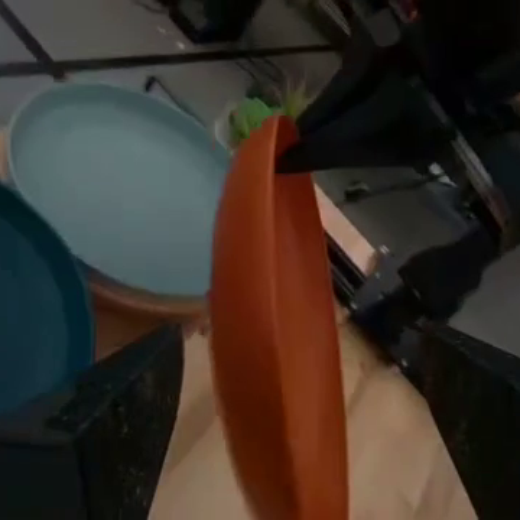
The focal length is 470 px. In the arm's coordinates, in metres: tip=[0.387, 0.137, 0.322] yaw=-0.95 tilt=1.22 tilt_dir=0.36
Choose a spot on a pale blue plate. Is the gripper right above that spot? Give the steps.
Pale blue plate: pixel (124, 188)
Spot straight below the gripper: (247, 391)
Error right in the picture ≈ -0.032 m
Error up in the picture ≈ 0.198 m
Picture right, in the arm's axes = (cos(yaw), sin(yaw)) = (cos(-0.95), sin(-0.95)) = (0.582, -0.813)
Picture up, in the arm's axes = (-sin(yaw), cos(yaw)) = (0.813, 0.582)
Move = error right × picture right + error up × picture up = -0.032 × (0.582, -0.813) + 0.198 × (0.813, 0.582) = (0.142, 0.141) m
Target = tip + move = (0.387, 0.137) + (0.142, 0.141) = (0.529, 0.278) m
Distance to move = √(0.142² + 0.141²) = 0.200 m
Lined up (within 0.02 m)? 0.200 ≥ 0.02, so no
